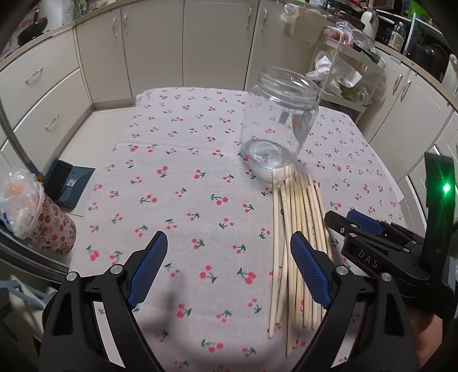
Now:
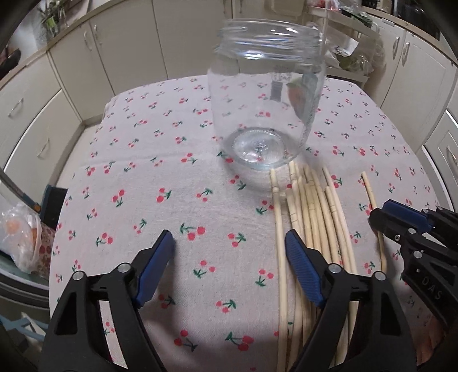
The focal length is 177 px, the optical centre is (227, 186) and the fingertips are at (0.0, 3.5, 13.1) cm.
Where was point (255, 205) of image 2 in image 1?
[260, 189]
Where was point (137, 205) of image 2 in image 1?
[178, 178]
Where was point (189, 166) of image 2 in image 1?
[217, 158]
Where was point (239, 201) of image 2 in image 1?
[250, 185]
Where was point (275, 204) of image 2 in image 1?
[273, 190]
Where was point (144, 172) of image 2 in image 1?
[183, 156]
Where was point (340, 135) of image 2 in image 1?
[324, 154]
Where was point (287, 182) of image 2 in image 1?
[282, 179]
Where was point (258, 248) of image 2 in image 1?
[261, 215]
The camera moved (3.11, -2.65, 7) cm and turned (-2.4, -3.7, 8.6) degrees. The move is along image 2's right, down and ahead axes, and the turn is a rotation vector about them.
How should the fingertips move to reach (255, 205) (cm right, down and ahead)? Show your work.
Match in image 1: (260, 189)
Lens distortion: small
With the camera's turn undone = (260, 189) rotated by (2.4, 3.7, -8.6) degrees = (271, 176)
Parallax in y = 176 - 205 = -29 px
Pixels from centre = 176 - 186 = -10 px
Depth = (focal length · move down - pixels from centre · move ahead) / parallax = (177 · (-2.65) - (-10) · 7) / (-29) = (-469.05 - (-70)) / (-29) = -399.05 / (-29) = 13.8 cm
Right of the camera = (x - centre x) · depth / focal length = (255 - 227) · 13.8 / 177 = 2.2 cm
Down from the camera = (y - centre y) · depth / focal length = (205 - 186) · 13.8 / 177 = 1.5 cm
From the fingertips = (right, down, depth) - fingertips = (2.2, 1.5, 13.8) - (0.0, 3.5, 13.1) = (2.2, -2.0, 0.7) cm
Between the fingers? maybe
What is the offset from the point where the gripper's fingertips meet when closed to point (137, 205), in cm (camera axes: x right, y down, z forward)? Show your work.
Match in image 1: (178, 178)
Lens distortion: too large to triangulate
Estimated depth ≈ 13.6 cm
Right of the camera ≈ -7.7 cm
Down from the camera ≈ 1.6 cm
From the fingertips = (right, down, depth) - fingertips = (-7.7, 1.6, 13.6) - (0.0, 3.5, 13.1) = (-7.7, -1.9, 0.5) cm
Between the fingers? no
